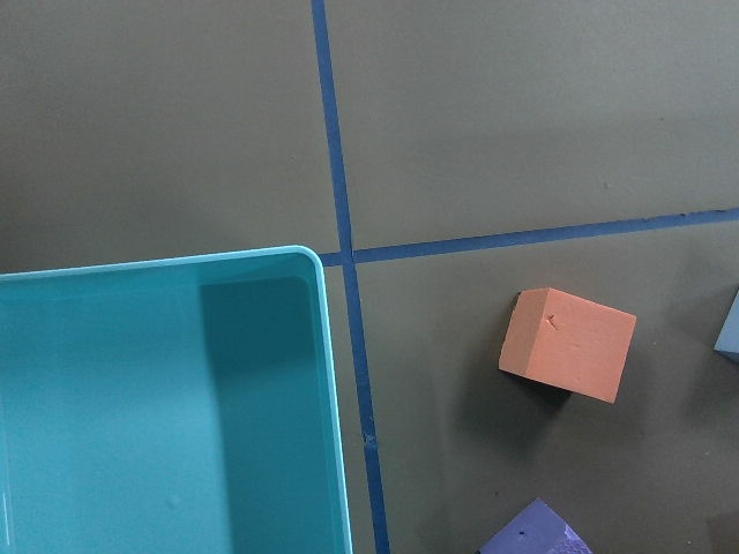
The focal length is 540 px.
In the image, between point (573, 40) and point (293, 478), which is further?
point (573, 40)

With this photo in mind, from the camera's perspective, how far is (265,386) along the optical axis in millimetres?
388

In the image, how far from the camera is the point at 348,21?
1.335 feet

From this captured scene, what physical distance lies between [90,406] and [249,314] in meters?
0.13

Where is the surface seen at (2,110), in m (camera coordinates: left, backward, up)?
(0.263, -0.382, 0.122)

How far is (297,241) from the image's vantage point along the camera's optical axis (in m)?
0.40

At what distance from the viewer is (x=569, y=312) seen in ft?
1.16

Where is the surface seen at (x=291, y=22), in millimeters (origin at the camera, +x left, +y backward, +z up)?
(59, -403, 194)

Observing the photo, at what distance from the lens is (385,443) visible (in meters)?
0.40

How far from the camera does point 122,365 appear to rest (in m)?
0.38

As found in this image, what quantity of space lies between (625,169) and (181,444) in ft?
1.29

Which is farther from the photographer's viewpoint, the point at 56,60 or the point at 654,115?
the point at 654,115

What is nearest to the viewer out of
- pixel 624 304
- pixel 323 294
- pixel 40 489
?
pixel 323 294

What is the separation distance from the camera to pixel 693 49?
43.0 centimetres

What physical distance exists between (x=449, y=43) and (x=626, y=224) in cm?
19.6

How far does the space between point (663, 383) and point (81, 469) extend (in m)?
0.43

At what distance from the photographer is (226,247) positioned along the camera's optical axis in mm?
393

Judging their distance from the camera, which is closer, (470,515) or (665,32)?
(470,515)

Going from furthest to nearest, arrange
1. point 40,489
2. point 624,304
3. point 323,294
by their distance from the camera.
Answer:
point 624,304, point 40,489, point 323,294

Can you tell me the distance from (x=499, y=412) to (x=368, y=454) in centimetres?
10.2

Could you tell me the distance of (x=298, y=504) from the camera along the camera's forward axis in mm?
386

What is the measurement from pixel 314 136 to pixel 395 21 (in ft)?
0.36

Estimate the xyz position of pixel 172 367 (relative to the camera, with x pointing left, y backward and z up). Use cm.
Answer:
(14.1, -38.3, -6.2)
